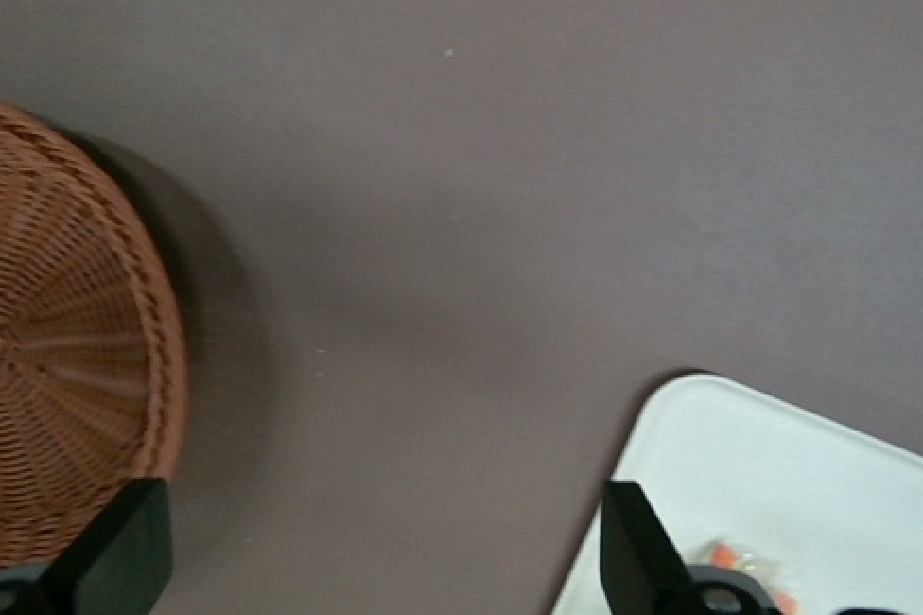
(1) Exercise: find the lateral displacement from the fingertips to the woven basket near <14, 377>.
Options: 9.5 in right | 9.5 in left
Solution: 9.5 in left
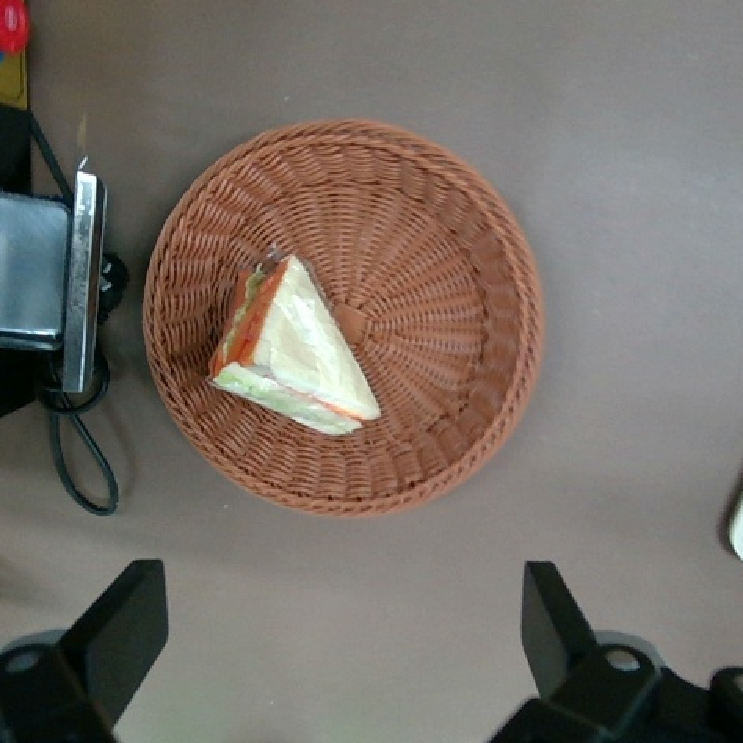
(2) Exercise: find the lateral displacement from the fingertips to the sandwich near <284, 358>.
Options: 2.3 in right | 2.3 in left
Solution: 2.3 in left
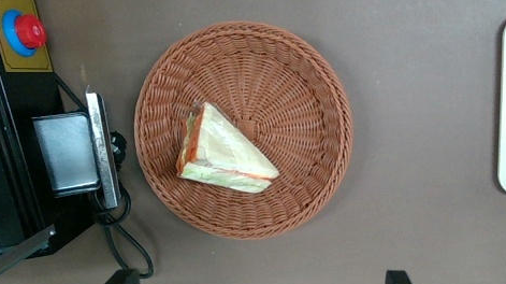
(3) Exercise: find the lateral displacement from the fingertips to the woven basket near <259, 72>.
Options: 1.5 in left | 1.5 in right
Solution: 1.5 in left
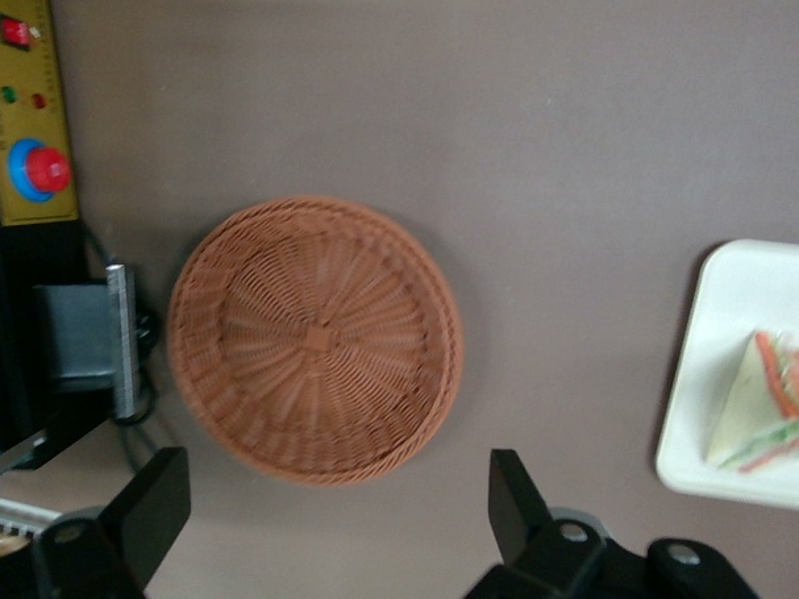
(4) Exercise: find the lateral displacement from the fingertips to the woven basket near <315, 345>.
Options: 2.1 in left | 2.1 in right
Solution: 2.1 in left
